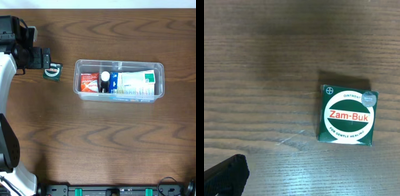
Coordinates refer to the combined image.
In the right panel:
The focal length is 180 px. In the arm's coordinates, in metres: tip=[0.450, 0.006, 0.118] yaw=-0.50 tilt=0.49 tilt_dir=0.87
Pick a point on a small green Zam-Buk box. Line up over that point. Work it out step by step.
Small green Zam-Buk box: pixel (347, 115)
Spot straight below the gripper: (318, 132)
Error right in the image ≈ 0.032 m
Error up in the image ≈ 0.019 m
Image right, in the arm's axes = (cos(yaw), sin(yaw)) = (cos(-0.50), sin(-0.50)) = (0.878, -0.479)
Image up, in the arm's axes = (-sin(yaw), cos(yaw)) = (0.479, 0.878)
Move = error right * image right + error up * image up = 0.032 * (0.878, -0.479) + 0.019 * (0.479, 0.878) = (0.037, 0.001) m
New position = tip + move = (0.450, 0.006) + (0.037, 0.001) = (0.487, 0.007) m
Length of the move = sqrt(0.037^2 + 0.001^2) = 0.037 m
Lined up before moving (within 0.02 m)? 0.037 >= 0.02, so no
